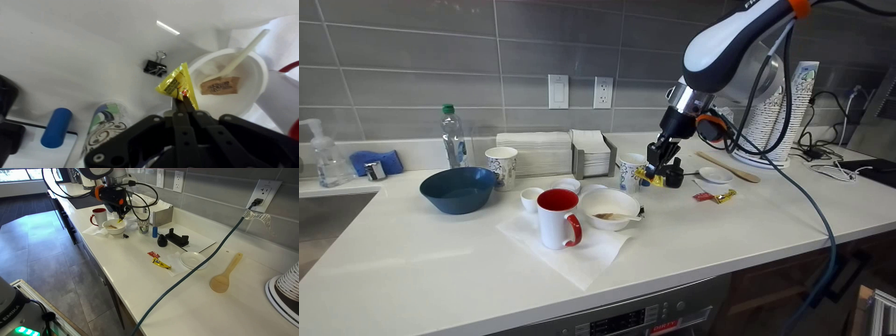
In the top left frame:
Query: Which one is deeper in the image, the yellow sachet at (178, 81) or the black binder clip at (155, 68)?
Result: The black binder clip.
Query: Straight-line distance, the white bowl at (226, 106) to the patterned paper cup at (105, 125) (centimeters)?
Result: 22.1 cm.
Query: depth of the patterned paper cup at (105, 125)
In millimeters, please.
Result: 237 mm.
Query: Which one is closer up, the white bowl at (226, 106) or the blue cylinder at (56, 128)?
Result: The blue cylinder.
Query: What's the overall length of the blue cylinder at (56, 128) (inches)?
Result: 2.6 in.
